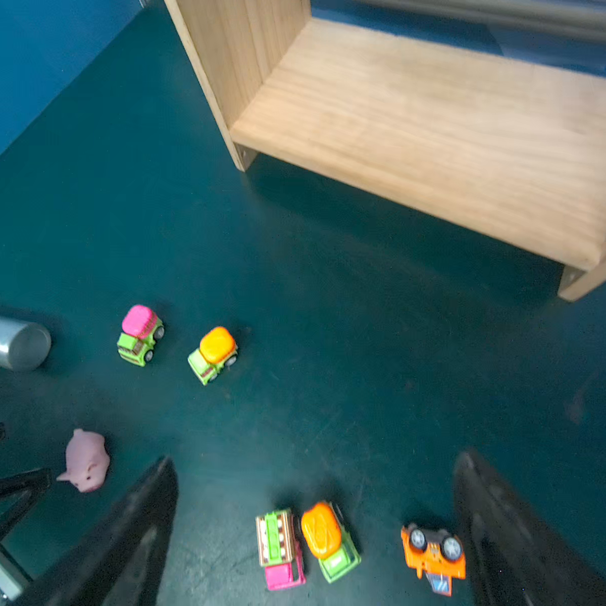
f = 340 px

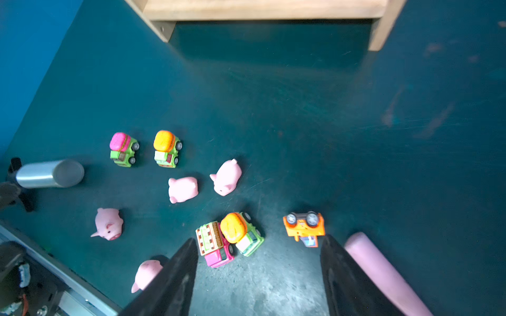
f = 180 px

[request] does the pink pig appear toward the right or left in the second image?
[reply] left
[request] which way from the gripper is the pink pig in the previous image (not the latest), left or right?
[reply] left
